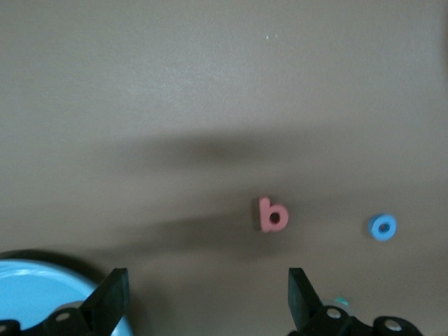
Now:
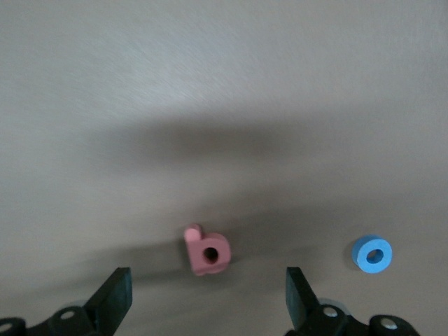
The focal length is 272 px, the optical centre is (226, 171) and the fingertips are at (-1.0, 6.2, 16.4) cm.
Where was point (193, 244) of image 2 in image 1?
[264, 209]
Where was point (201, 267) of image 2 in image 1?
[267, 226]
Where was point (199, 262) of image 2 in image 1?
[266, 222]
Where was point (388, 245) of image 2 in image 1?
[394, 219]
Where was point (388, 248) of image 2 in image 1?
[394, 222]
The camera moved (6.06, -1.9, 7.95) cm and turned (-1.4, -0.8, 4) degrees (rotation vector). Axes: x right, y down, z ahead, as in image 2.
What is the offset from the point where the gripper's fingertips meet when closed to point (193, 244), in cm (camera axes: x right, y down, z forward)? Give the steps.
Match in image 1: (264, 209)
Lens distortion: small
With the camera's turn undone = (264, 209) rotated by (1.4, 0.8, -4) degrees = (270, 199)
Parallax in x = 270 - 193 = 77 px
Pixels from centre = 270 - 226 = 44 px
Depth = (focal length · move right - pixels from centre · move ahead) / parallax = (272 · 6.06 - 44 · 7.95) / 77 = (1648.32 - 349.8) / 77 = 1298.52 / 77 = 16.9 cm
Right of the camera = (x - centre x) · depth / focal length = (193 - 226) · 16.9 / 272 = -2.1 cm
Down from the camera = (y - centre y) · depth / focal length = (244 - 171) · 16.9 / 272 = 4.5 cm
From the fingertips = (right, down, depth) - fingertips = (-2.1, 4.5, 16.9) - (-1.0, 6.2, 16.4) = (-1.1, -1.7, 0.5) cm
Would closing now pinch that exact spot? maybe
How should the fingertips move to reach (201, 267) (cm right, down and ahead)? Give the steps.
Match in image 1: (267, 226)
Lens distortion: small
With the camera's turn undone = (267, 226) rotated by (1.4, 0.8, -4) degrees = (274, 216)
Parallax in x = 274 - 201 = 73 px
Pixels from centre = 274 - 226 = 48 px
Depth = (focal length · move right - pixels from centre · move ahead) / parallax = (272 · 6.06 - 48 · 7.95) / 73 = (1648.32 - 381.6) / 73 = 1266.72 / 73 = 17.4 cm
Right of the camera = (x - centre x) · depth / focal length = (201 - 226) · 17.4 / 272 = -1.6 cm
Down from the camera = (y - centre y) · depth / focal length = (267 - 171) · 17.4 / 272 = 6.1 cm
From the fingertips = (right, down, depth) - fingertips = (-1.6, 6.1, 17.4) - (-1.0, 6.2, 16.4) = (-0.6, -0.1, 1.0) cm
Would closing now pinch that exact spot? maybe
